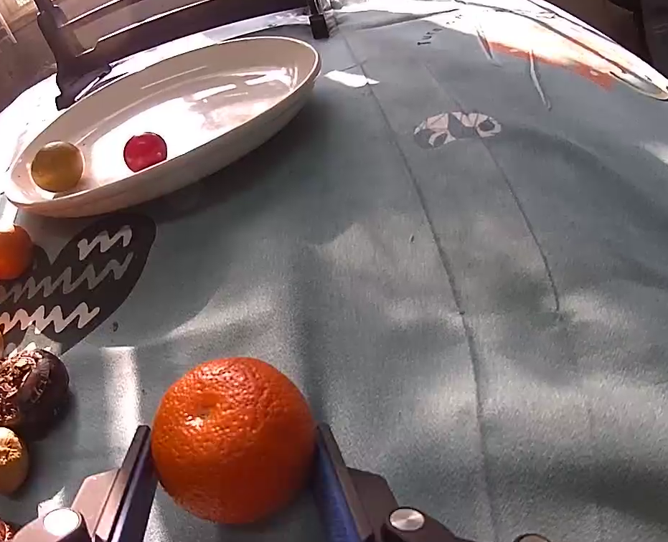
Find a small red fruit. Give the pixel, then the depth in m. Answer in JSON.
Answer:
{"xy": [145, 150], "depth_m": 0.250}

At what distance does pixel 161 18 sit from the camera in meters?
0.49

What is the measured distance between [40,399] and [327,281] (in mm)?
128

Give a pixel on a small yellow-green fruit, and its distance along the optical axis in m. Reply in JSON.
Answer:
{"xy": [57, 165], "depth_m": 0.260}

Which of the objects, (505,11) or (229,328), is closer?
(229,328)

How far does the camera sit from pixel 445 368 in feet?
0.46

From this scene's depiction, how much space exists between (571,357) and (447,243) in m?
0.07

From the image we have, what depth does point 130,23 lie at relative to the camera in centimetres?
98.9

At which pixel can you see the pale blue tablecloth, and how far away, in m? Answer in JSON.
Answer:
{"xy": [494, 303], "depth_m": 0.156}

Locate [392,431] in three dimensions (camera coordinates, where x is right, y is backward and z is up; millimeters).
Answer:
(19, -128, -48)

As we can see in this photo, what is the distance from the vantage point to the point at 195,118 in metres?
0.32

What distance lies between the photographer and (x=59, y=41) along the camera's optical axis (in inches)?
18.42

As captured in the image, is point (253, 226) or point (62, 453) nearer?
point (62, 453)

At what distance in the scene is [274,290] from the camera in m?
0.18

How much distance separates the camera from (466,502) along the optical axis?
107 millimetres

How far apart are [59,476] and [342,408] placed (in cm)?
11.3

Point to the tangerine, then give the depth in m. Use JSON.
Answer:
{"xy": [232, 439], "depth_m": 0.095}

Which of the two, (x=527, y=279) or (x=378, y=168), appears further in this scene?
(x=378, y=168)

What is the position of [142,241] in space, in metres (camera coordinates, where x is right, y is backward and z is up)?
(-0.103, -0.224, 0.018)

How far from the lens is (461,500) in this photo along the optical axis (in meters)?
0.11

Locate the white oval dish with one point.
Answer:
(286, 95)

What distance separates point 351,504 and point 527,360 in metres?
0.08
